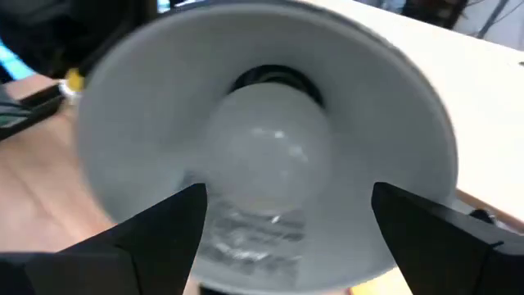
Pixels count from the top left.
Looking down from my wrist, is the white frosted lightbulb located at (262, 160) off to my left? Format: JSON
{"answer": true}
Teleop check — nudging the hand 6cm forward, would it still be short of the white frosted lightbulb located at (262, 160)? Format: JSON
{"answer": false}
